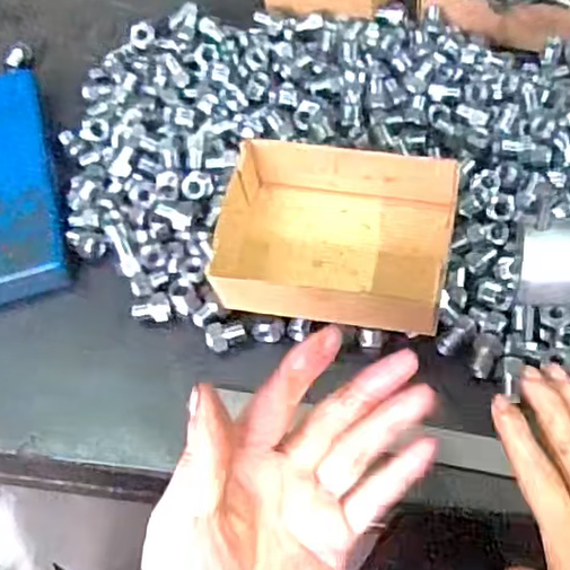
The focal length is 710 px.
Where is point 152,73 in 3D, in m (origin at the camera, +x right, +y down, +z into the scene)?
(-0.123, -0.200, 0.709)

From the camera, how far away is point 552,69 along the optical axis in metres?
0.660

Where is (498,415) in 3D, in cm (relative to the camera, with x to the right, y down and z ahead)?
(11.1, 6.8, 35.6)

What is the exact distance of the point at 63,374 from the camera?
0.555 metres

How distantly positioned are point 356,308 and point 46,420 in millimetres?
244

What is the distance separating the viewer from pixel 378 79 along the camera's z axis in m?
0.644

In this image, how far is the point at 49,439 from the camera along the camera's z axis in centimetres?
53.3

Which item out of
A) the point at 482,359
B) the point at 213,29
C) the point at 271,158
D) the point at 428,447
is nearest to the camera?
the point at 428,447

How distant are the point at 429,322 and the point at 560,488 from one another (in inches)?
6.58

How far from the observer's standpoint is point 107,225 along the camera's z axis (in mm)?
598

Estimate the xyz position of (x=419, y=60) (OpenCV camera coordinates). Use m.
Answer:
(0.124, -0.203, 0.647)

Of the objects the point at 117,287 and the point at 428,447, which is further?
the point at 117,287

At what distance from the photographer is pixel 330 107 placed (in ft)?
2.096

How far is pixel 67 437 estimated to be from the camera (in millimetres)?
531

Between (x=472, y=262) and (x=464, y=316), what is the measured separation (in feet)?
0.162

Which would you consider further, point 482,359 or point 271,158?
point 271,158

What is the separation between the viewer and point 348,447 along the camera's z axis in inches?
11.80

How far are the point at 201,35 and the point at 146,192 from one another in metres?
0.199

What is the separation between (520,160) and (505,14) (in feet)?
0.629

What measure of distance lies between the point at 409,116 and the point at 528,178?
0.122 meters

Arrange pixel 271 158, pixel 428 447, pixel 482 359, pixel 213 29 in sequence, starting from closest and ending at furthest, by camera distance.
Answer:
pixel 428 447 < pixel 482 359 < pixel 271 158 < pixel 213 29

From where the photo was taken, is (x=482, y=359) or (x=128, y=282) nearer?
(x=482, y=359)

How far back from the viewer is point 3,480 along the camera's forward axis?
0.532 m
